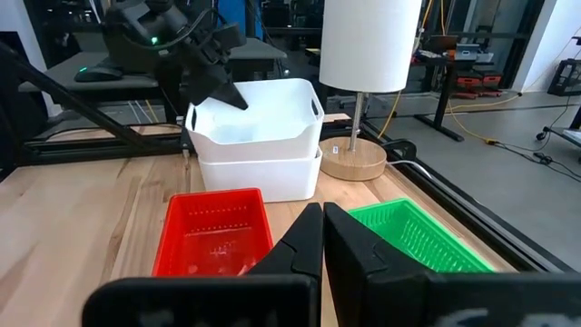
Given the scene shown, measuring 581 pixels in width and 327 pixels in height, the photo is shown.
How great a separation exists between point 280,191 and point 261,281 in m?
0.445

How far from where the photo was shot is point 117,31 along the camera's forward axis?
34.3cm

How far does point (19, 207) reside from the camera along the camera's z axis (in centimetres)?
45.3

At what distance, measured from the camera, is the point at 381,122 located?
3354mm

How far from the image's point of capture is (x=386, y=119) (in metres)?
3.412

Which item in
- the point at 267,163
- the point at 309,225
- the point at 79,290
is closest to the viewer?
the point at 309,225

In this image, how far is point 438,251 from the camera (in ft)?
1.128

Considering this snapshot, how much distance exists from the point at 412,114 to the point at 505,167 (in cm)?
130.5

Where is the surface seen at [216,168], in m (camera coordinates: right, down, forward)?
(-0.115, 0.007, 0.425)

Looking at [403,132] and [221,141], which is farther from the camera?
[403,132]

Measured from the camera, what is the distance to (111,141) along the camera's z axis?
62.8 centimetres

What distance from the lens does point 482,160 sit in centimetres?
270.2

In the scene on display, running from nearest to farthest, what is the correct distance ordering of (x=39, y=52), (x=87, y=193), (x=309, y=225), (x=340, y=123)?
(x=309, y=225) → (x=87, y=193) → (x=340, y=123) → (x=39, y=52)

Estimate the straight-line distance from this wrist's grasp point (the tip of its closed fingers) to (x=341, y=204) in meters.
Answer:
0.398

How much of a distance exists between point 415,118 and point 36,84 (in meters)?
3.710

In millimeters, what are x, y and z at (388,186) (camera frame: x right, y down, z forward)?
(174, 43, 558)

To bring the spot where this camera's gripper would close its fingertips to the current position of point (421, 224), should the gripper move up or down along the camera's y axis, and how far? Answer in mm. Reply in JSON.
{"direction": "down", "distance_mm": 58}

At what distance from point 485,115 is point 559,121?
2.479 ft

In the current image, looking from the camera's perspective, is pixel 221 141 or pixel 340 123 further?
pixel 340 123

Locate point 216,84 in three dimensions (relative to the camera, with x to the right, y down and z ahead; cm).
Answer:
(-11.9, -11.9, 43.8)

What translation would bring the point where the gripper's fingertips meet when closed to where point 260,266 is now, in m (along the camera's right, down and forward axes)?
(-0.018, 0.003, -0.047)

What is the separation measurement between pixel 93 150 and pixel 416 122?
11.604 ft

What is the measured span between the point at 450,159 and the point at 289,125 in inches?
102.46

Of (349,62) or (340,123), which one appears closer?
(349,62)

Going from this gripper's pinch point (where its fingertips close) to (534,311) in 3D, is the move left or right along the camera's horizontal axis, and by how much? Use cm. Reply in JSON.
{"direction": "right", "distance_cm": 1.8}

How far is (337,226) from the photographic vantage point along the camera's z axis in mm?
83

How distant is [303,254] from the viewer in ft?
0.217
